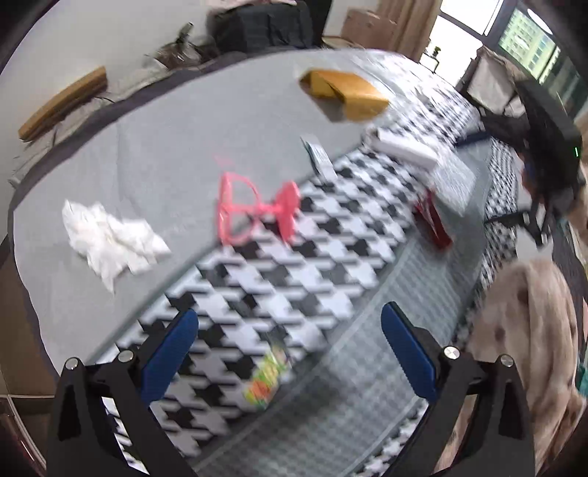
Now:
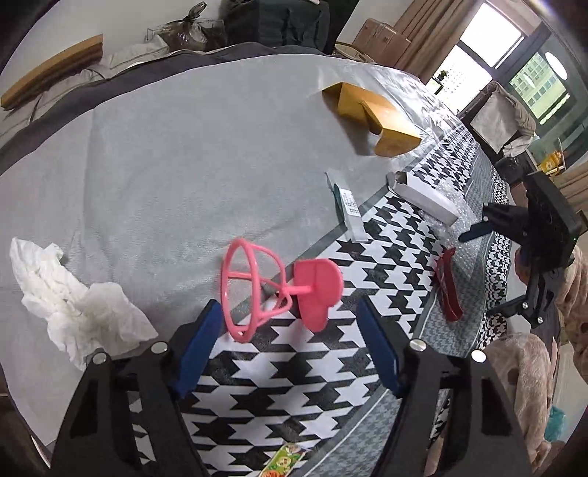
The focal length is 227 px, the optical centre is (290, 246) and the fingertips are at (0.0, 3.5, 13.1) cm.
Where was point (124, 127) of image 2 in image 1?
[142, 130]
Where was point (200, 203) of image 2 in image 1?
[202, 170]
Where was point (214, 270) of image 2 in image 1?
[214, 209]
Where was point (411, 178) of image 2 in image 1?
[383, 133]
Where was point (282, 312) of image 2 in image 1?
[264, 232]
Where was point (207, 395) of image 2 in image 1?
[205, 301]
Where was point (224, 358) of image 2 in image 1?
[218, 267]
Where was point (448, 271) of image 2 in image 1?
[432, 207]
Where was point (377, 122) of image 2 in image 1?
[341, 93]
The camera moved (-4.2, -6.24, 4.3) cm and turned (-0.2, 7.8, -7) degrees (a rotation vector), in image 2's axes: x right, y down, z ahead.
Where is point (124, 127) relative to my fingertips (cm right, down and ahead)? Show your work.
In image 1: (142, 130)
Lens distortion: too large to triangulate
Depth ≈ 15.1 cm
Right of the camera ≈ -16.1 cm
Down from the camera ≈ -11.5 cm
From the fingertips = (right, down, depth) - fingertips = (-16.1, -11.5, 15.1) - (0.0, 3.5, 13.1) = (-16.1, -15.0, 2.0) cm
Between the fingers? no
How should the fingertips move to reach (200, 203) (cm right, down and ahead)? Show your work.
In image 1: (202, 170)
Lens distortion: too large to triangulate
Depth ≈ 16.2 cm
Right of the camera ≈ -6.9 cm
Down from the camera ≈ -3.3 cm
From the fingertips = (right, down, depth) - fingertips = (-6.9, -3.3, 16.2) - (0.0, 3.5, 13.1) = (-6.9, -6.8, 3.1) cm
Between the fingers? no
